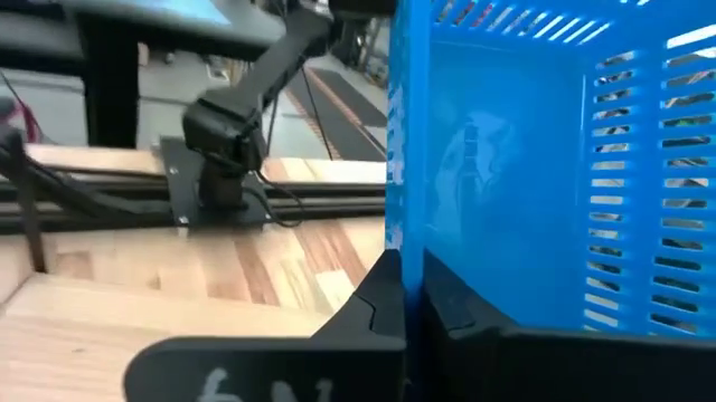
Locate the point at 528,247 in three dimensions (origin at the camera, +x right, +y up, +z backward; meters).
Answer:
(0.083, -0.022, -0.177)

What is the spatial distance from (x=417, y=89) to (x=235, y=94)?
400 millimetres

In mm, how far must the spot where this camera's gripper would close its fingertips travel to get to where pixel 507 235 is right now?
90

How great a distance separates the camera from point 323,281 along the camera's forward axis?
0.468m

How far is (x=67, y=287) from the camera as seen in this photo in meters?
0.306

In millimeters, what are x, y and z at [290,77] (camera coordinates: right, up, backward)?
(-98, 175, -504)

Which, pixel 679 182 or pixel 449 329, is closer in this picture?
pixel 449 329

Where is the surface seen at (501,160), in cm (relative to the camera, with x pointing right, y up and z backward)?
(6.8, 2.1, -17.5)

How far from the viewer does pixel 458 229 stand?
170mm

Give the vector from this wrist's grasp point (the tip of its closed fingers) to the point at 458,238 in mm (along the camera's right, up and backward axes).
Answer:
(35, 2, -60)

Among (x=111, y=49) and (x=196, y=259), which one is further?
(x=111, y=49)

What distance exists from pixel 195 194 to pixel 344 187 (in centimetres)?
26.0

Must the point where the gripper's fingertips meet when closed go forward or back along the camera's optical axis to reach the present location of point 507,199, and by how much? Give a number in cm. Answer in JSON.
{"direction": "forward", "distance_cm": 6.6}

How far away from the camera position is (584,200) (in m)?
0.184

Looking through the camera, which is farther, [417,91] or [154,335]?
[154,335]

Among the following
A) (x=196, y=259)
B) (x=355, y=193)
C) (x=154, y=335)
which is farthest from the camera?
(x=355, y=193)

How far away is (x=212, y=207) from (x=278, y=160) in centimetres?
22.3

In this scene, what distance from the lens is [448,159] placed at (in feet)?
0.556

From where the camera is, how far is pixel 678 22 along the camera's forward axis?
0.161 m

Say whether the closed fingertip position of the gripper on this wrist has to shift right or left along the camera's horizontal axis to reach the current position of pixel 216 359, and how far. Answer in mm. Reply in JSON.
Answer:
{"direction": "left", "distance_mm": 24}

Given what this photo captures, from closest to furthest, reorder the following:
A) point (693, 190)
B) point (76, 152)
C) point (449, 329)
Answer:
point (449, 329) → point (693, 190) → point (76, 152)

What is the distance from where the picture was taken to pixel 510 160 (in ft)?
0.577

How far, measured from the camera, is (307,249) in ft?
1.666

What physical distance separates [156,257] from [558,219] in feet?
1.349

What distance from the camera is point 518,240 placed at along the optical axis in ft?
0.579

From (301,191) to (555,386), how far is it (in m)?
0.587

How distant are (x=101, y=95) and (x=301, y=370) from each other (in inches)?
34.51
